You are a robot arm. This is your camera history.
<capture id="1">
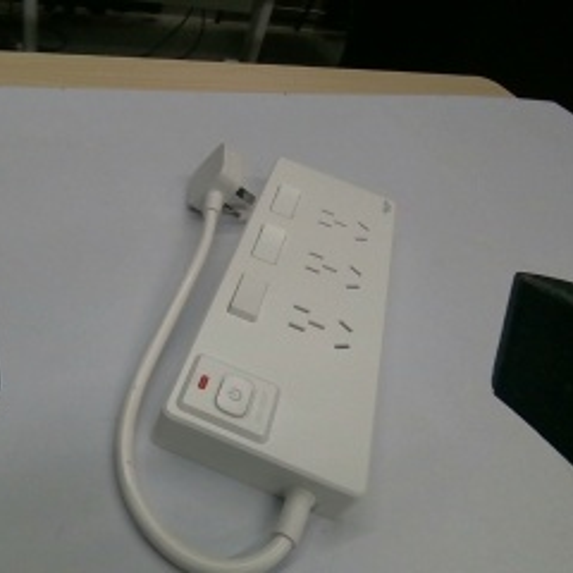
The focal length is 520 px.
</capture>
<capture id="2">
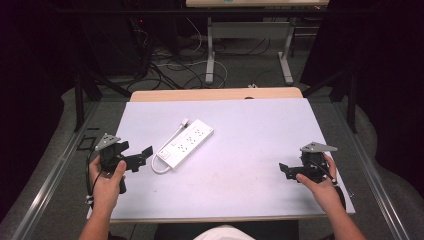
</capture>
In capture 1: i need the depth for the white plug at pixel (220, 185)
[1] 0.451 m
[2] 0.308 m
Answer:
2
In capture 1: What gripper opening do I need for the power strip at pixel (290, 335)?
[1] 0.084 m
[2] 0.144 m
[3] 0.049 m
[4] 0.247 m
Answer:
1
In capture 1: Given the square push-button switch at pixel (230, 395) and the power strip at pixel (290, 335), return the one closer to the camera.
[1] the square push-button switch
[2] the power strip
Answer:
1
